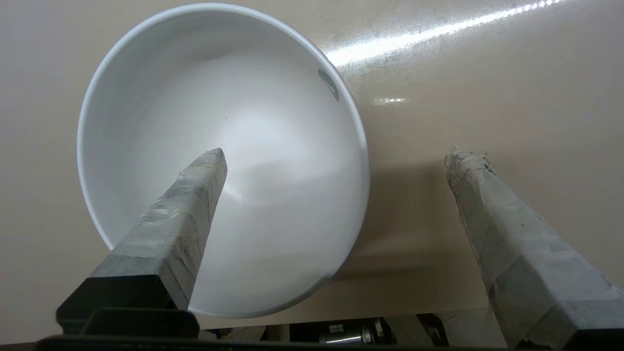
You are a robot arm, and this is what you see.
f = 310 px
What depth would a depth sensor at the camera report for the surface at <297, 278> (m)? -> Approximately 0.126 m.
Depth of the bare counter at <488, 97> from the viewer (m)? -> Maybe 0.149 m.
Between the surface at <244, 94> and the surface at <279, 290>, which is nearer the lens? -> Looks like the surface at <279, 290>.
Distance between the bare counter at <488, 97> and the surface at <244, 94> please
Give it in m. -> 0.117 m or so.
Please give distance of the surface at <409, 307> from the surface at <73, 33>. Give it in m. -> roughly 0.250 m
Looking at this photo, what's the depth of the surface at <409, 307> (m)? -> Approximately 0.174 m.
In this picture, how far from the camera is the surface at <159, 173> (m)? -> Maybe 0.146 m.
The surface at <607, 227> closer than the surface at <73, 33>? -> yes
